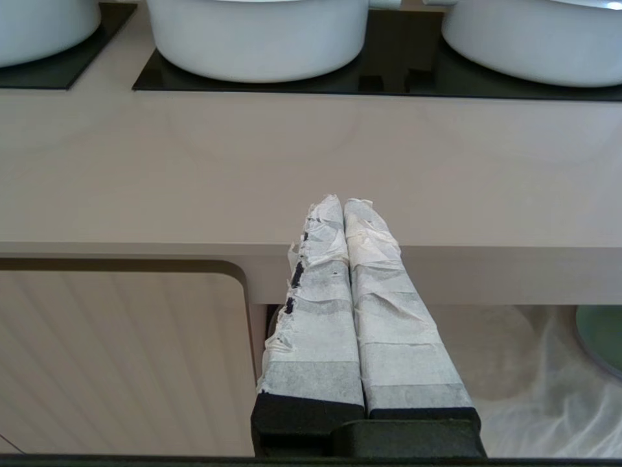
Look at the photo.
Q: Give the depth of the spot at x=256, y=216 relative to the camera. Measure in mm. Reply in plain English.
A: In this image, the depth of the spot at x=256, y=216 is roughly 394 millimetres.
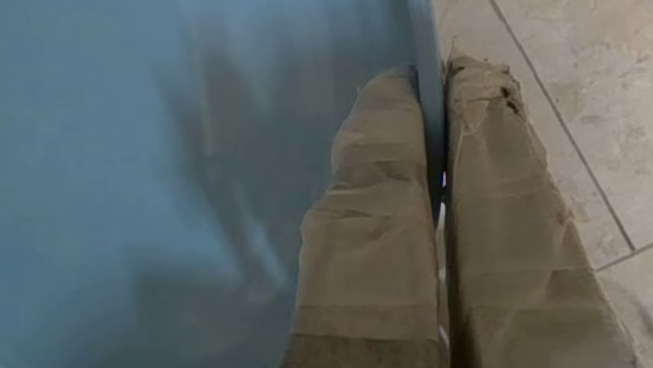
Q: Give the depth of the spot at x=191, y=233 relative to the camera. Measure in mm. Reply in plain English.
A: In this image, the depth of the spot at x=191, y=233 is roughly 187 millimetres.
